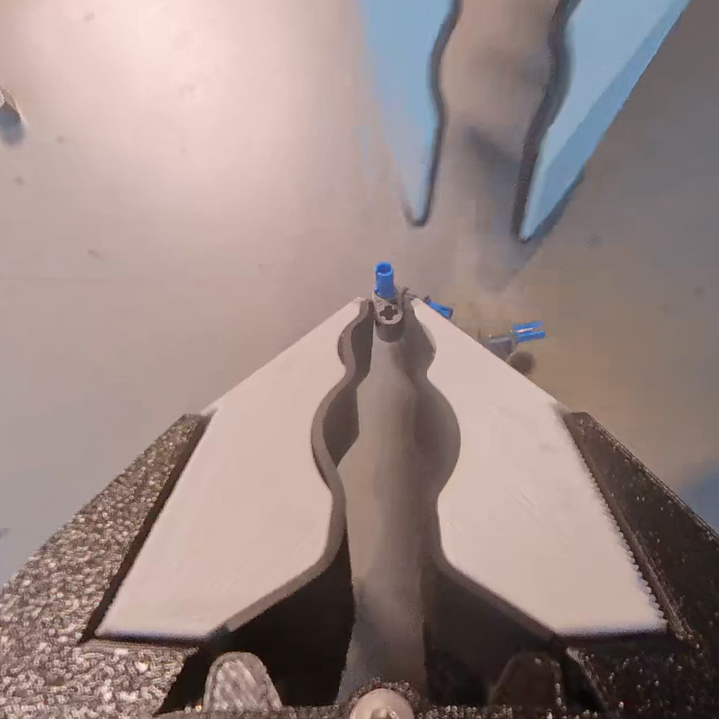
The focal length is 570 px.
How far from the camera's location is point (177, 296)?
180 millimetres

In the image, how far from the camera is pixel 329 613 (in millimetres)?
73

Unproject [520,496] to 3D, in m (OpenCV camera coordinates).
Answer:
(0.023, 0.020, 0.079)

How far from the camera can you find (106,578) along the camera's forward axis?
0.234 feet

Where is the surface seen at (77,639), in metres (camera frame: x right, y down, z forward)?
(-0.031, 0.031, 0.065)

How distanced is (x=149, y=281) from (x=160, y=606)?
0.437ft

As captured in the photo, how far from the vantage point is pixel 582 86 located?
0.122 m

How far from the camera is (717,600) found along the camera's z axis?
6.4 cm

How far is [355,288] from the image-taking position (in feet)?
0.572

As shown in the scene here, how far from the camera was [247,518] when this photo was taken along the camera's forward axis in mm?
78

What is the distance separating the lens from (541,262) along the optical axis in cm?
17.0

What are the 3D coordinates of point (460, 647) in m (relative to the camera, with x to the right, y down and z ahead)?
(0.014, 0.038, 0.074)

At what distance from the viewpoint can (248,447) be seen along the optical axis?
91 millimetres
